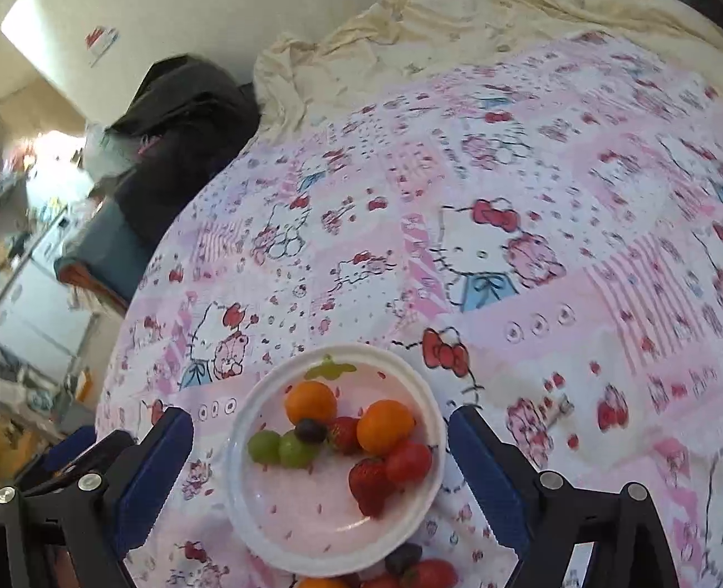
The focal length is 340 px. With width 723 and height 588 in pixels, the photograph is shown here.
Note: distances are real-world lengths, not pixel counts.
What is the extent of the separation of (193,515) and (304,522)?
117mm

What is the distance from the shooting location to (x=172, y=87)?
0.905 meters

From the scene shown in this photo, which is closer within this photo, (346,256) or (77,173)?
(346,256)

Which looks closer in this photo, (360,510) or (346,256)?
(360,510)

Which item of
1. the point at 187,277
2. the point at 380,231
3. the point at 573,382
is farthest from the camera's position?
the point at 187,277

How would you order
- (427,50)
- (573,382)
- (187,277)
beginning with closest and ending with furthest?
1. (573,382)
2. (187,277)
3. (427,50)

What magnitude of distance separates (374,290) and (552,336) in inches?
6.94

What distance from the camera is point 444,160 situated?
411 millimetres

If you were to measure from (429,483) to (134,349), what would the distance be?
43.7 centimetres

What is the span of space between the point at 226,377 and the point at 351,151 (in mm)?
418

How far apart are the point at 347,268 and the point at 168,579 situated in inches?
15.35

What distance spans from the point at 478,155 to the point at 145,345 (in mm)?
519

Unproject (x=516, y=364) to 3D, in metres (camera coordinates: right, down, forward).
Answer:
(0.114, 0.049, 0.230)

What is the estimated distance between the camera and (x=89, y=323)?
2081 millimetres

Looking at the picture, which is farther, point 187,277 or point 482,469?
point 187,277

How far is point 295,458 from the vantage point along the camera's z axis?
25.3cm

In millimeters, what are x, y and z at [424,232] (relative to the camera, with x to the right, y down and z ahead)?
(67, -65, 357)

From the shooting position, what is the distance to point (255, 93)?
3.580ft

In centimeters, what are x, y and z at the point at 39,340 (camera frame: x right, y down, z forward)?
(-225.5, 28.8, 160.3)

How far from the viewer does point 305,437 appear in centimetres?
25.0

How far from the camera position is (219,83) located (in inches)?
37.96

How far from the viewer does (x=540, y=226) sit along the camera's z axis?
0.949 feet

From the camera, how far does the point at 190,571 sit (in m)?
0.213
